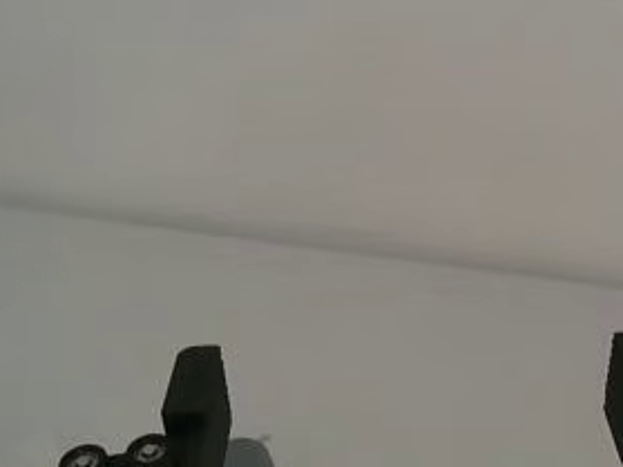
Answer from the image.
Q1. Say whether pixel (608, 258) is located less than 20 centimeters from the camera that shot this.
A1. No.

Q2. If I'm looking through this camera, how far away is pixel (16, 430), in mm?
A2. 452 millimeters.

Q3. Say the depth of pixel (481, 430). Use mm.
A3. 448 millimeters.

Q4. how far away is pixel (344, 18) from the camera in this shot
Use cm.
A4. 53.8 centimeters.

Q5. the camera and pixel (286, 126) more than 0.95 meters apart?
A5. No.

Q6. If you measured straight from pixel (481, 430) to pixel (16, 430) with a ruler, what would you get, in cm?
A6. 23.7 centimeters.

